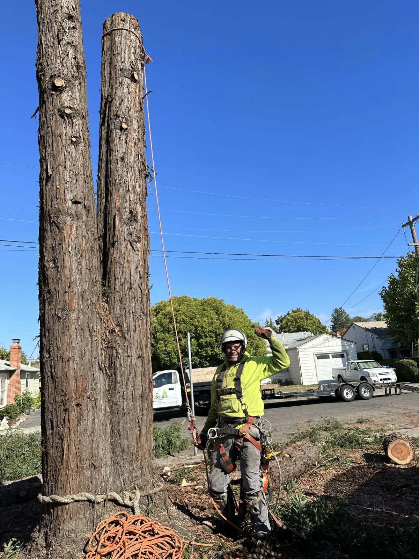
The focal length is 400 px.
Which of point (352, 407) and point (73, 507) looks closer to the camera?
point (73, 507)

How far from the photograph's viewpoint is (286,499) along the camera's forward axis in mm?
4477

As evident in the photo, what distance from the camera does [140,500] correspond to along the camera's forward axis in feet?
10.9

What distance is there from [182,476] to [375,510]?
8.22 feet

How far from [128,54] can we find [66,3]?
0.67m

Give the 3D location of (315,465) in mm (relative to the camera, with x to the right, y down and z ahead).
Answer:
(1518, 2649, 5750)

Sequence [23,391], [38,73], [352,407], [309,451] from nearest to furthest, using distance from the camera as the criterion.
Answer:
[38,73], [309,451], [352,407], [23,391]

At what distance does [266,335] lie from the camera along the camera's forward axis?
3.63 meters

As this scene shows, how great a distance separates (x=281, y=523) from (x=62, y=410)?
6.81 feet

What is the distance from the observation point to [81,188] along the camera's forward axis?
3457mm

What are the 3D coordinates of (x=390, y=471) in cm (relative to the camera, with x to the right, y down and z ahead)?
(261, 277, 582)

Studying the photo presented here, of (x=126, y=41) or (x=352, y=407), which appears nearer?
(x=126, y=41)

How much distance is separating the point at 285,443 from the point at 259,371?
487 cm

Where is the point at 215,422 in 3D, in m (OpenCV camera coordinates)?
(0.06, 1.45, 4.08)

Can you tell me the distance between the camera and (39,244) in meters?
3.42

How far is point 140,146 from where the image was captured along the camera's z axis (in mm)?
4020

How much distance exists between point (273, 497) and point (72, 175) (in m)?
4.09

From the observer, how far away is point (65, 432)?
10.1 feet

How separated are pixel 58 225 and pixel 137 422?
1797 millimetres

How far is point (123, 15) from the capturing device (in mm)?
4164

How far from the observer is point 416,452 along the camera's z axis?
6.86 metres

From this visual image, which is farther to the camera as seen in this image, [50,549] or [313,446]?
[313,446]

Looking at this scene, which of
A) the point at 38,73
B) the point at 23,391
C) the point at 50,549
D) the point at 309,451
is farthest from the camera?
the point at 23,391
